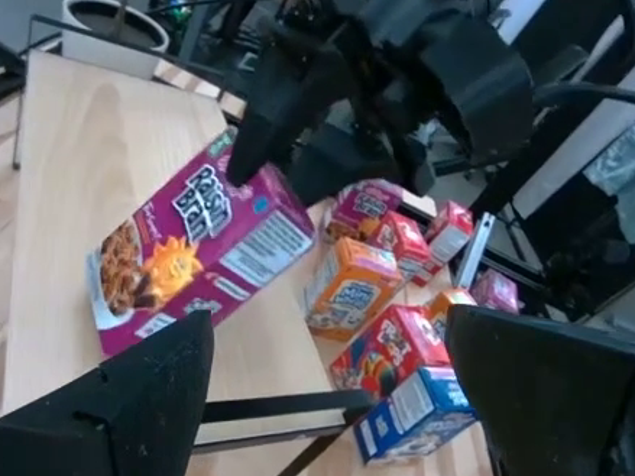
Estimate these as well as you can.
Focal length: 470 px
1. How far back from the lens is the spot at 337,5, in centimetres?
20cm
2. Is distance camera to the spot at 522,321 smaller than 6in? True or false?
True
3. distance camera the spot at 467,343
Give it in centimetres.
10cm
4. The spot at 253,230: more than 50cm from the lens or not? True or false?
False
